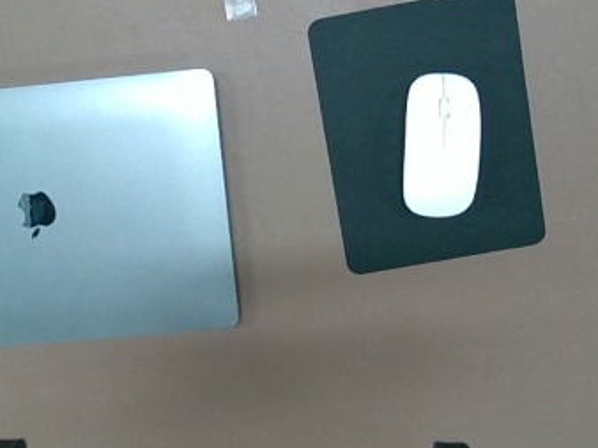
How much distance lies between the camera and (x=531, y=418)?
1.938 ft

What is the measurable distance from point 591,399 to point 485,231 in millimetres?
172

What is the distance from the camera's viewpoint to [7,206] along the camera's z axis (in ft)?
1.793

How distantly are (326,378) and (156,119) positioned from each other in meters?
0.256

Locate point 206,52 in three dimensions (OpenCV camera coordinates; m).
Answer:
(-0.074, -0.137, 0.539)

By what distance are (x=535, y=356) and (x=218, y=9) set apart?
1.263ft

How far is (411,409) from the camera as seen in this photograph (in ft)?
1.930

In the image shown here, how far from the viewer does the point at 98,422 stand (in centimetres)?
58.8

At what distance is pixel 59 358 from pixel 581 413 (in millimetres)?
444

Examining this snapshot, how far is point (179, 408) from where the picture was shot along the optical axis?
58.7cm

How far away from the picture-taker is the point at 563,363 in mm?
583

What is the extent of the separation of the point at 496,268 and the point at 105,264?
320 millimetres

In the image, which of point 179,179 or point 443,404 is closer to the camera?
point 179,179

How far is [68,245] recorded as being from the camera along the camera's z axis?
55.3cm

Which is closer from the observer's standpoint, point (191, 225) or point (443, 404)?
point (191, 225)

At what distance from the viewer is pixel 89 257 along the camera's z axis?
0.555 meters

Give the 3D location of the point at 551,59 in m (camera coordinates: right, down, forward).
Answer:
(0.199, -0.130, 0.543)

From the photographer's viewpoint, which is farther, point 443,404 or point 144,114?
point 443,404

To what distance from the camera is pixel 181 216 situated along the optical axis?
0.550 m

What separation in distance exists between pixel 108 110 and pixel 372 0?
0.739 feet

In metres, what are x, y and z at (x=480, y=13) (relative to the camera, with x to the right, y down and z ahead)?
(0.142, -0.165, 0.536)
